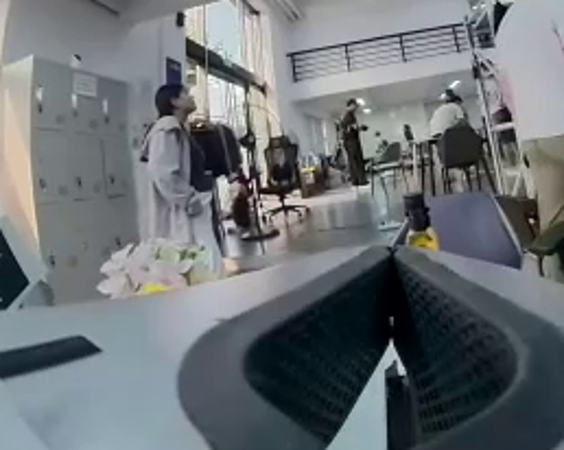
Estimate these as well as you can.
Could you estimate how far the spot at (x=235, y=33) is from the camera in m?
Around 4.74 metres.
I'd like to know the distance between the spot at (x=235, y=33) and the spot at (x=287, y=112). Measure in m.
Around 1.52 metres.
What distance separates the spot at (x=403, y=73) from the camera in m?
Around 4.45 metres.
